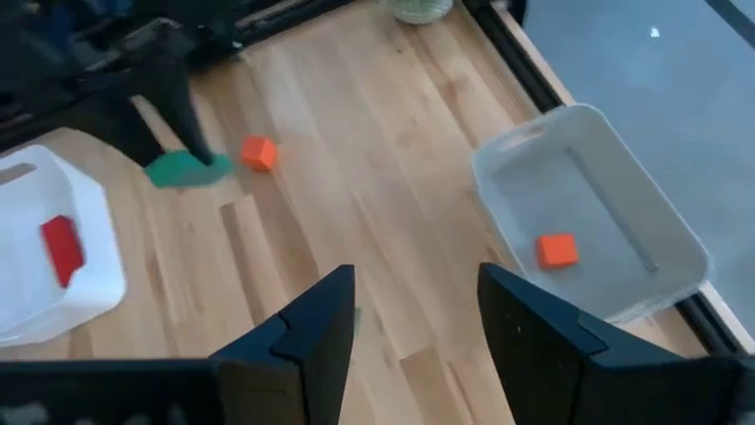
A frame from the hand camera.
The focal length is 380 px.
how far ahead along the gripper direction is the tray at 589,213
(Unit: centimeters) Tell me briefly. I'd say 30 centimetres.
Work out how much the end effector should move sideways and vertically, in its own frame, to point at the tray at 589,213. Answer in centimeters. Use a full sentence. It's 22 centimetres right and 9 centimetres down in the gripper's frame.
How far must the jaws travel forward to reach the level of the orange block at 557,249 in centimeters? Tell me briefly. I'd say 25 centimetres.
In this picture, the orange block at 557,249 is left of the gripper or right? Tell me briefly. From what I can see, right.
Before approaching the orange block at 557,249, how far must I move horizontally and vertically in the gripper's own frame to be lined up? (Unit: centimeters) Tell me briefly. Shift 16 centimetres right and 11 centimetres down.
